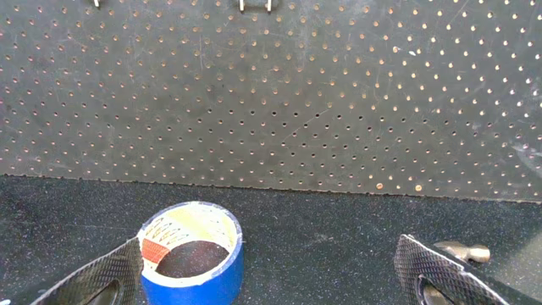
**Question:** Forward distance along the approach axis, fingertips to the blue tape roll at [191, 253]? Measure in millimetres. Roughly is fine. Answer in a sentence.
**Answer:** Along where the gripper points, the separation between its tips and the blue tape roll at [191, 253] is 123 millimetres.

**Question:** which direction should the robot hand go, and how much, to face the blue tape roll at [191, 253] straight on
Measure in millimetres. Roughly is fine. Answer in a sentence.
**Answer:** The alignment correction needed for the blue tape roll at [191, 253] in the gripper frame is 81 millimetres to the left and 145 millimetres down.

